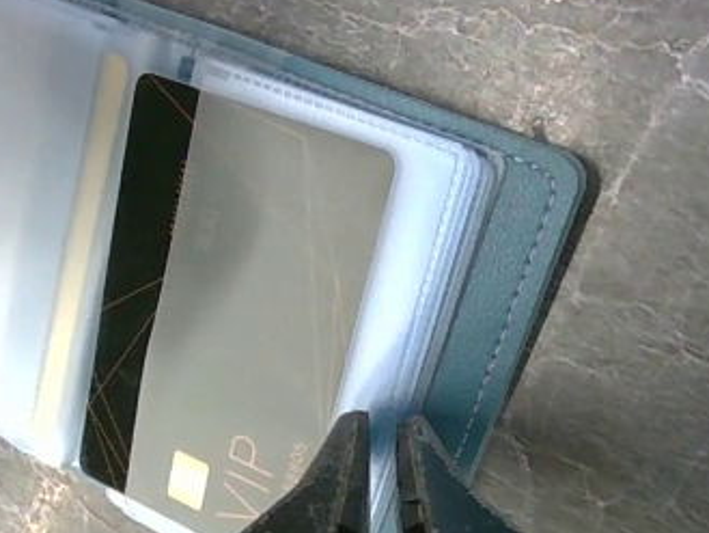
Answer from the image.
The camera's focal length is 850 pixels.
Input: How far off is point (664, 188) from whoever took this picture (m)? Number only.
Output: 0.130
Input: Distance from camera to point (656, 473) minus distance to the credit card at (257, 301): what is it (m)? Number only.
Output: -0.024
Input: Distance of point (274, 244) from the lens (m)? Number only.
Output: 0.155
